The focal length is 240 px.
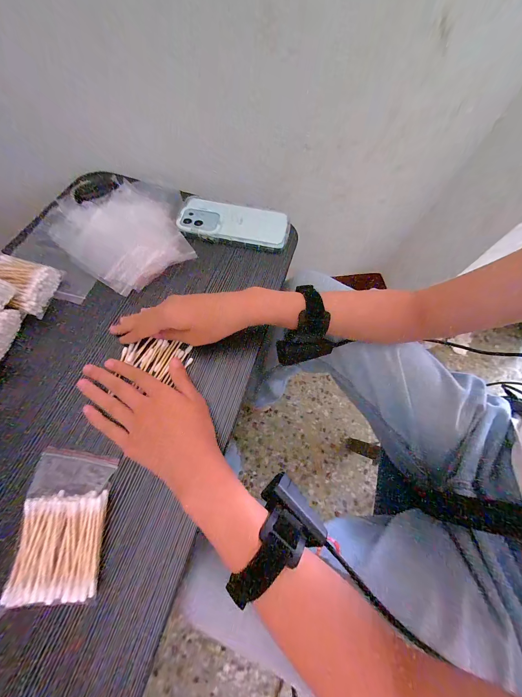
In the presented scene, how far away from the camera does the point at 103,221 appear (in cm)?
33.1

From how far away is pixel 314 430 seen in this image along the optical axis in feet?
2.404

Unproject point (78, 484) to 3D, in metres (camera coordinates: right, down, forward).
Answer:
(-0.170, 0.127, 0.222)

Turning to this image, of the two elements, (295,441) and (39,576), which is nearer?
(39,576)

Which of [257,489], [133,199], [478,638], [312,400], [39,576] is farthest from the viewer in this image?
[312,400]

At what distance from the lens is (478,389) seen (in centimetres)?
34.3

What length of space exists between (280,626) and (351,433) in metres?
0.609

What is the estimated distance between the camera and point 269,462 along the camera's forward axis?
0.695m

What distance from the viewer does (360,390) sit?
35.7 cm

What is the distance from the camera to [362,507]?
2.151 ft

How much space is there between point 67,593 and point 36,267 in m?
0.331

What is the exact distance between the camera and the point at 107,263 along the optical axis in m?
0.314

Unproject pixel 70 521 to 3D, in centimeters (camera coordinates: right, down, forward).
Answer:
(-16.4, 14.9, 20.5)

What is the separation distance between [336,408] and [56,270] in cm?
74.5

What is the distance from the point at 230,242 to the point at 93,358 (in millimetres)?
241

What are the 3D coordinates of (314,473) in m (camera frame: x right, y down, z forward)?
(0.158, 0.363, 0.690)

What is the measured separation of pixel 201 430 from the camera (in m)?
0.236

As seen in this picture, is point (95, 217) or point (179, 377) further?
point (95, 217)

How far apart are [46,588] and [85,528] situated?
0.041 m

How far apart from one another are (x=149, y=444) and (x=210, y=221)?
0.315 meters

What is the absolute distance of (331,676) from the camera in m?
0.172

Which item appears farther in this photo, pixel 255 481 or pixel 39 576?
pixel 255 481

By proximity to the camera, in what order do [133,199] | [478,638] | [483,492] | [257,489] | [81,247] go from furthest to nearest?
[257,489] → [133,199] → [81,247] → [483,492] → [478,638]
